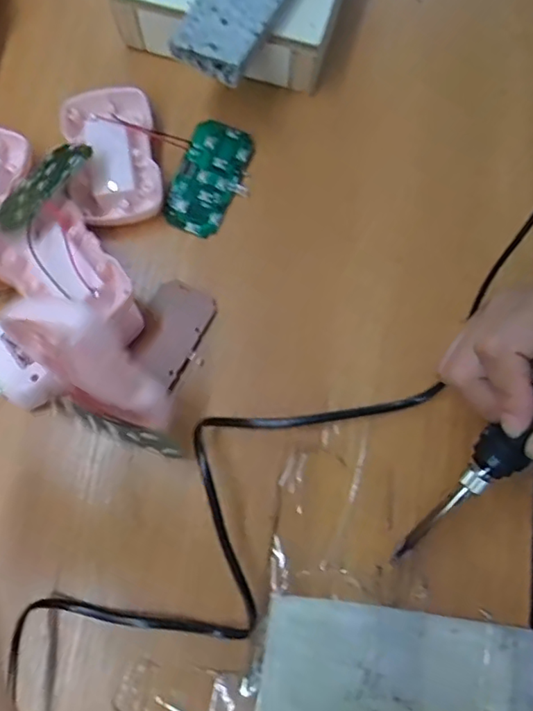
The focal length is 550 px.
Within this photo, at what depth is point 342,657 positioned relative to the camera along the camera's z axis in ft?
0.927

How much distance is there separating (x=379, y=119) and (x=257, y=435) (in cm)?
22.7

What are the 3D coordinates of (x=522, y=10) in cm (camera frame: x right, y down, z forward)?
(17.9, -24.0, 38.4)

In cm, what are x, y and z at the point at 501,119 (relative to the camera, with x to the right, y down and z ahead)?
(15.7, -15.7, 36.7)

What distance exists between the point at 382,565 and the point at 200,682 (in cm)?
11.3

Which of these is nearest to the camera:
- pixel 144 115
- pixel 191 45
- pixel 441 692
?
pixel 441 692

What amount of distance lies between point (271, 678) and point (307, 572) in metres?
0.054

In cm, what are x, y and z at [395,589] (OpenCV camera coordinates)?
(6.9, 12.6, 29.5)

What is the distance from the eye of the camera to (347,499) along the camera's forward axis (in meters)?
0.311

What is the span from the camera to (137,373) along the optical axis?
26.3 cm

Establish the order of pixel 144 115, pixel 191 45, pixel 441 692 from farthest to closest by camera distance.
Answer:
pixel 144 115 → pixel 191 45 → pixel 441 692

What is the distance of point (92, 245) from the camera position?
1.023ft

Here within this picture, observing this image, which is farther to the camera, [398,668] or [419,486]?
[419,486]

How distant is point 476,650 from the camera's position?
0.284m

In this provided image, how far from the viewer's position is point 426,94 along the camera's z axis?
1.240 feet

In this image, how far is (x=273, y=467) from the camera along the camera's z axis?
0.315 meters

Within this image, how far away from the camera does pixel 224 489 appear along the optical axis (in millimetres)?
314

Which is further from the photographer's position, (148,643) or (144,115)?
(144,115)

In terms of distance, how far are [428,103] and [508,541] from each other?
0.285 m

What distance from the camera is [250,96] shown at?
1.233 feet

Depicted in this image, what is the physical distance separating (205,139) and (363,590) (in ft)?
0.942

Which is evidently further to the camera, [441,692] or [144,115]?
[144,115]

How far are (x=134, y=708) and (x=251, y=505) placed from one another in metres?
0.117
